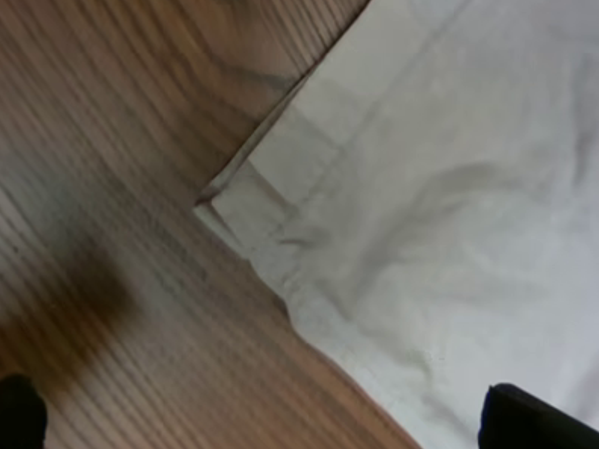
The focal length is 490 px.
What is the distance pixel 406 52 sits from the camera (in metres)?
0.190

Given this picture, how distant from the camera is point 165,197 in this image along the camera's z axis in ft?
0.634

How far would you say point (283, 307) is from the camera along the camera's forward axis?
210 millimetres

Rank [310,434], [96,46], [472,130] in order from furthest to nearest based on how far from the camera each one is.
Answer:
1. [310,434]
2. [472,130]
3. [96,46]

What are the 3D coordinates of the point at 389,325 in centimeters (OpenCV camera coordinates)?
(3.9, 4.4, 21.7)

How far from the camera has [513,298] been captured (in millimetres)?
221

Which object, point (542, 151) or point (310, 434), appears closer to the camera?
point (542, 151)

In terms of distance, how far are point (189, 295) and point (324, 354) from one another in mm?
65

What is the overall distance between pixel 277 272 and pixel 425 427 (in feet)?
0.342

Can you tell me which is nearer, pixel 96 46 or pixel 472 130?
pixel 96 46

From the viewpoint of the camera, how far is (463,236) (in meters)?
0.211

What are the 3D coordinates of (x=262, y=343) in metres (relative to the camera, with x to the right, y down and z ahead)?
(-0.016, 0.052, 0.214)

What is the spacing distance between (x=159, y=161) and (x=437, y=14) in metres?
0.119

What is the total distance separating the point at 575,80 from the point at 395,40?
0.074 m

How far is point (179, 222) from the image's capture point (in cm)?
19.6

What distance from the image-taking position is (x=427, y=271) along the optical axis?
213 mm

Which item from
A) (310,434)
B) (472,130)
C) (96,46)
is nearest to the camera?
(96,46)

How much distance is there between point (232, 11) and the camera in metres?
0.179

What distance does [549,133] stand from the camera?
0.670 feet

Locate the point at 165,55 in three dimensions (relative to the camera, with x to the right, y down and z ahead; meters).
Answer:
(-0.050, -0.063, 0.180)

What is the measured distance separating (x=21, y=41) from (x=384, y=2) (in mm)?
135

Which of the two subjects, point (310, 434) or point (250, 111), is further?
point (310, 434)

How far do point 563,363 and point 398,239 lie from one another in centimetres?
10.1
